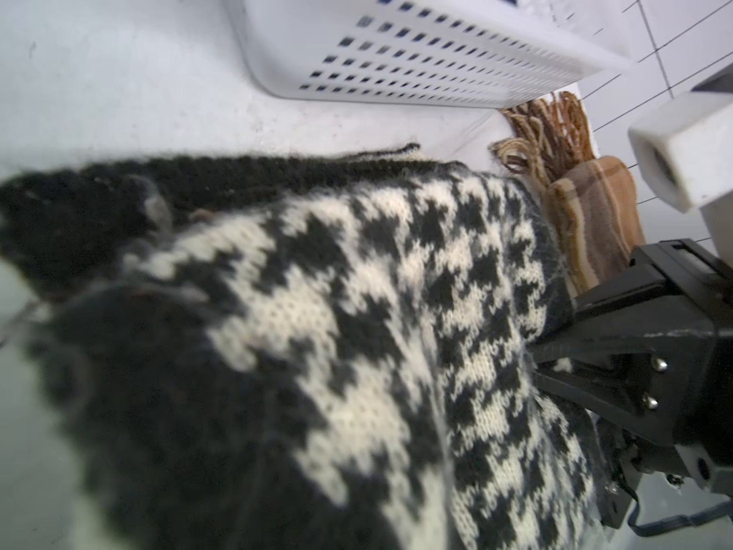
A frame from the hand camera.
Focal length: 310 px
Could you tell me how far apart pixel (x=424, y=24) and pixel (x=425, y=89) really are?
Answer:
0.085 m.
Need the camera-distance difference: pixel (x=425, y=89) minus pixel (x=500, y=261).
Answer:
0.069 m.
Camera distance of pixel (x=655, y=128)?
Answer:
0.108 m.
